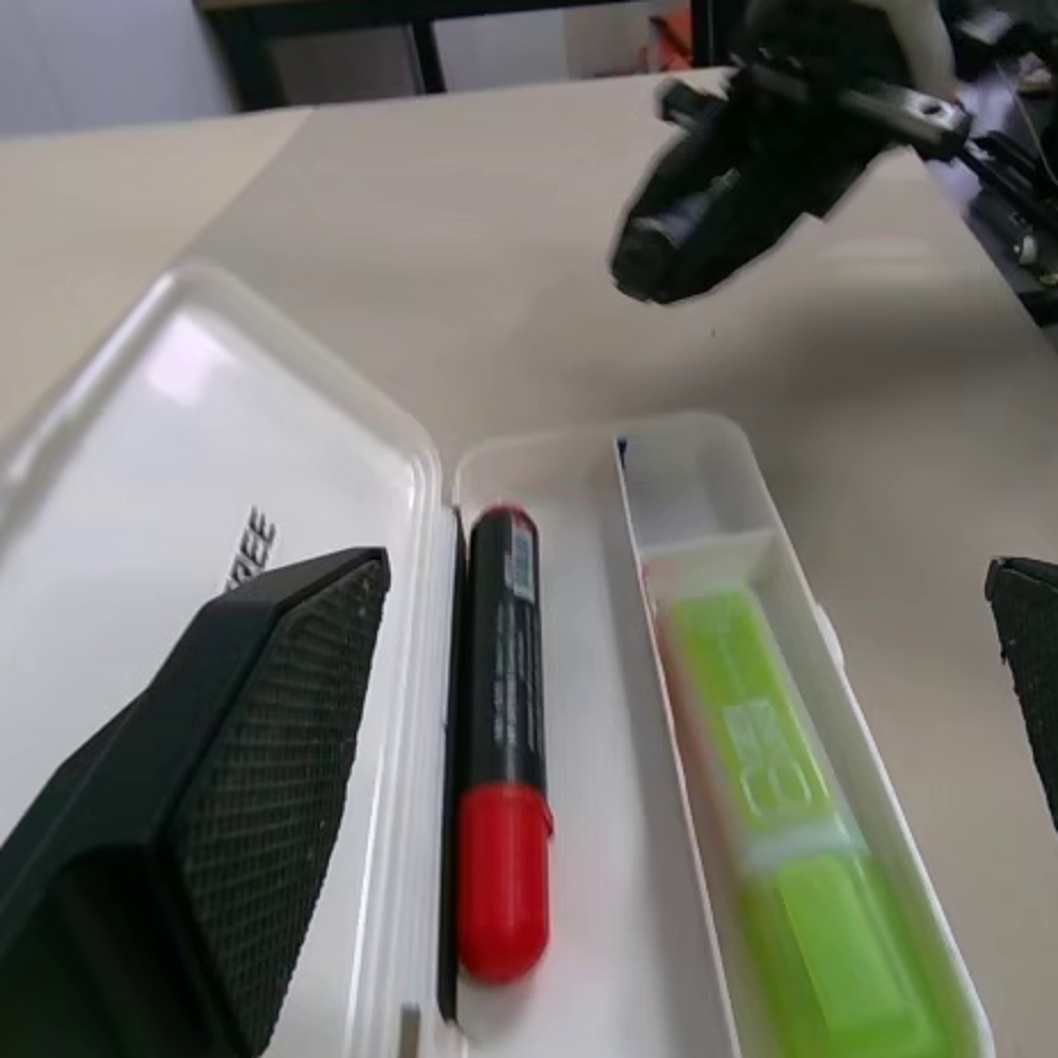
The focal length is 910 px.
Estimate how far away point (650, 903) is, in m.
0.18
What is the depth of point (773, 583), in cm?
22.9
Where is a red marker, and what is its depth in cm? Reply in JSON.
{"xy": [506, 826], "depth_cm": 17.2}
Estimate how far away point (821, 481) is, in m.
0.27
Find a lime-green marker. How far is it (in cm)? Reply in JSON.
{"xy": [846, 986], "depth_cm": 14.4}
